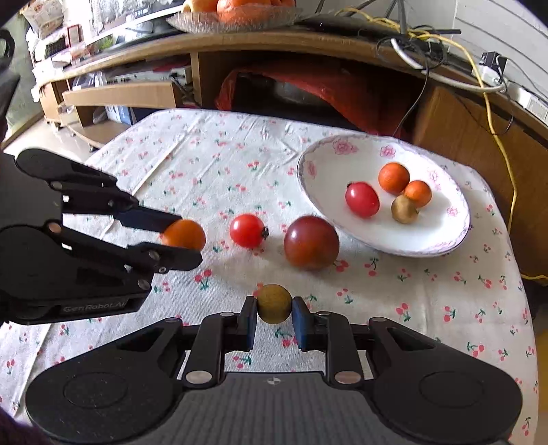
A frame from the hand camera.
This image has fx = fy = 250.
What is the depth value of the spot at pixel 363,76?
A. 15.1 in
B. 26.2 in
A
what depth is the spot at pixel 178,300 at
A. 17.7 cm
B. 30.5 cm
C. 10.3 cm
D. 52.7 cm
A
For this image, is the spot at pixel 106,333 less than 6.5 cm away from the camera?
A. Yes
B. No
B
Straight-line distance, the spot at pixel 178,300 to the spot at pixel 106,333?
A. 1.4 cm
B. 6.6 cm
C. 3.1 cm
B
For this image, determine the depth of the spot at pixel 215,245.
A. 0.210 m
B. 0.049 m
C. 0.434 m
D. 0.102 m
A
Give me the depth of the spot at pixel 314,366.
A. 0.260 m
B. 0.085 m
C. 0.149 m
C
